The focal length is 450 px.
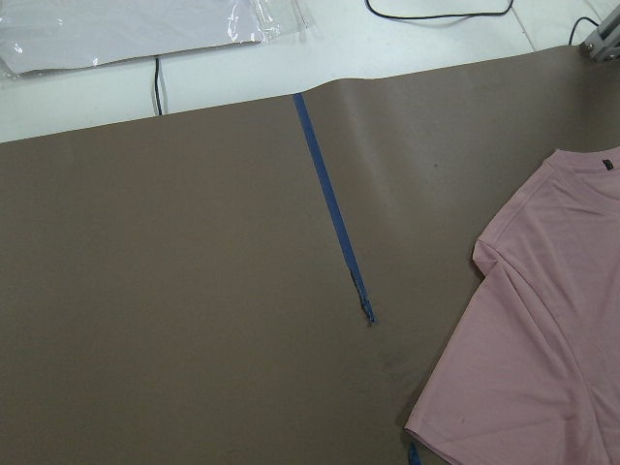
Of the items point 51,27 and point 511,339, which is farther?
point 51,27

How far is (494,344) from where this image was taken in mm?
415

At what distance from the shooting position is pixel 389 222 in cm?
44.5

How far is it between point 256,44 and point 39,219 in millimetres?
367

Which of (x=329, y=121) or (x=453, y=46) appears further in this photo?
(x=453, y=46)

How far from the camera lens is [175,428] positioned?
1.191 feet

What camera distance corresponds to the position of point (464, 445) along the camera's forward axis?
383 mm

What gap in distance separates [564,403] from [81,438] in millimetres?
411

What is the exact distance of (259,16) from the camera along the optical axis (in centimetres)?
63.4

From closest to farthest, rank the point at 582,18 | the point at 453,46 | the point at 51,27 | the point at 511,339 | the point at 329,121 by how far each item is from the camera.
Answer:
the point at 511,339
the point at 329,121
the point at 51,27
the point at 453,46
the point at 582,18

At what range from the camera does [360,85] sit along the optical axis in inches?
19.46

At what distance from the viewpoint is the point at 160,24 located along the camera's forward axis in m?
0.61

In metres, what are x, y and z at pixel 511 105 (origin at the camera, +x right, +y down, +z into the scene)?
(0.227, -0.147, 0.511)

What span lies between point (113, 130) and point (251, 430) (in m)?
0.31

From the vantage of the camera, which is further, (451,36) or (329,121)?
(451,36)

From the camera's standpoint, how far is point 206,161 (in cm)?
44.4

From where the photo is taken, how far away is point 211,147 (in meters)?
0.45

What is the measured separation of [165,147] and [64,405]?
0.801 ft

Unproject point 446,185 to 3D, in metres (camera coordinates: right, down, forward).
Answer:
(0.140, -0.051, 0.466)

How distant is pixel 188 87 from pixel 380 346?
15.90 inches

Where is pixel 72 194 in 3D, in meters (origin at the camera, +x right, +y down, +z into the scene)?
(-0.221, -0.038, 0.418)

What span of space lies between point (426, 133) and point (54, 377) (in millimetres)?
419

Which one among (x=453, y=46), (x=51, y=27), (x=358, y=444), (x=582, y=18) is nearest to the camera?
(x=358, y=444)
